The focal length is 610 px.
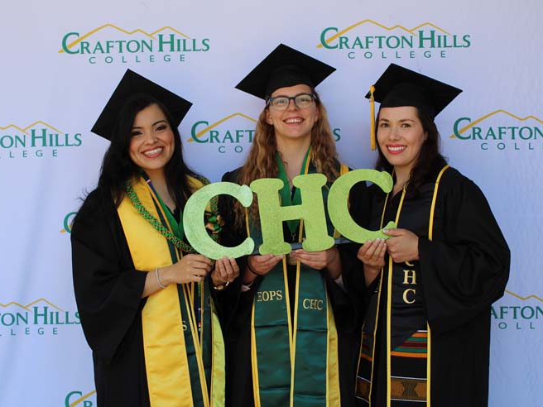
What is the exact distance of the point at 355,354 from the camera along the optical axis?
9.53 ft

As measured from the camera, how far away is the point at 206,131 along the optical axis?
11.5 ft

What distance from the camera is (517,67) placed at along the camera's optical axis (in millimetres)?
3377

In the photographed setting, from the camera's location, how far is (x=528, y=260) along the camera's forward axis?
335cm

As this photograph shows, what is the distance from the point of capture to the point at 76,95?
351 centimetres

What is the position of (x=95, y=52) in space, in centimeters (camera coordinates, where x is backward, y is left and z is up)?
(-351, 101, 87)

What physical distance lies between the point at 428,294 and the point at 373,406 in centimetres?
59

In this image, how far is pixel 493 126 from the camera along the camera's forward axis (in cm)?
339

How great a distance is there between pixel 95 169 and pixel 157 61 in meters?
0.71

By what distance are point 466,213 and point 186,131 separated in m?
1.68

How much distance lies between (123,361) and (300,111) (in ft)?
4.54

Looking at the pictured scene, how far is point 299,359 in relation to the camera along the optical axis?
8.86 ft

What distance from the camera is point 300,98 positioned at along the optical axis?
2.87 meters

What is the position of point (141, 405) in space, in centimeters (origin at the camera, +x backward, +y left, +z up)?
(-265, 57, -88)

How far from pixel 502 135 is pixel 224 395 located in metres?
2.06

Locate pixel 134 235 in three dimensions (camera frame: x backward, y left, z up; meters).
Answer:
(-2.71, 0.61, -0.14)

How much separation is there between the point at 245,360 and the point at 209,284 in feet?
1.26

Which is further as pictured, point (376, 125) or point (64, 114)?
point (64, 114)

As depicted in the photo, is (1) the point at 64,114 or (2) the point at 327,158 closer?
(2) the point at 327,158

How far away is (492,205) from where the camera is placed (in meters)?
3.37
